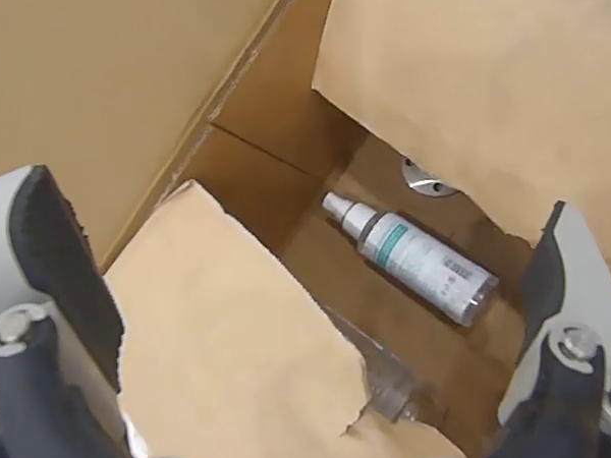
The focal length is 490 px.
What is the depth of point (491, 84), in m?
0.241
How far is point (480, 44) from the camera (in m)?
0.240
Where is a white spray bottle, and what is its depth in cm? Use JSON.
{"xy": [413, 255], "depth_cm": 32.2}
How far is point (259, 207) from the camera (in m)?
0.359
